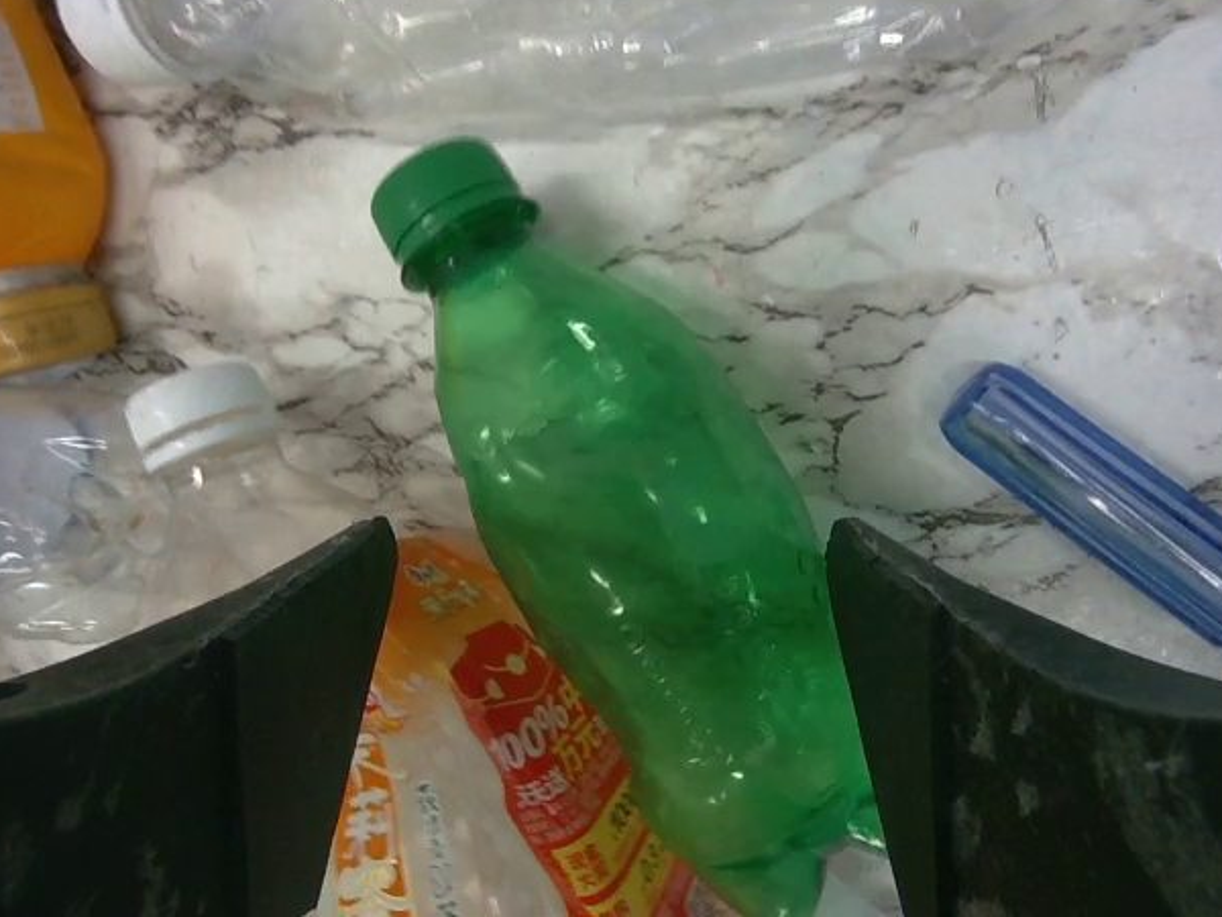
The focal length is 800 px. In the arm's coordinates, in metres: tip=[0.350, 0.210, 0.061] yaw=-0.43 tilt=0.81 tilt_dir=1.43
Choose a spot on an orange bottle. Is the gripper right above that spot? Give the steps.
Orange bottle: pixel (45, 314)
Spot straight below the gripper: (606, 538)
Gap right in the picture ≈ -0.159 m
Gap up in the picture ≈ 0.047 m
Picture right, in the arm's axes = (cos(yaw), sin(yaw)) = (cos(-0.43), sin(-0.43)) = (0.909, -0.417)
Picture up, in the arm's axes = (-sin(yaw), cos(yaw)) = (0.417, 0.909)
Move = gap right * picture right + gap up * picture up = -0.159 * (0.909, -0.417) + 0.047 * (0.417, 0.909) = (-0.125, 0.109) m
Target = tip + move = (0.350, 0.210) + (-0.125, 0.109) = (0.225, 0.319) m
Distance to move = sqrt((-0.125)^2 + 0.109^2) = 0.166 m
Lined up (within 0.02 m)? 0.166 >= 0.02, so no
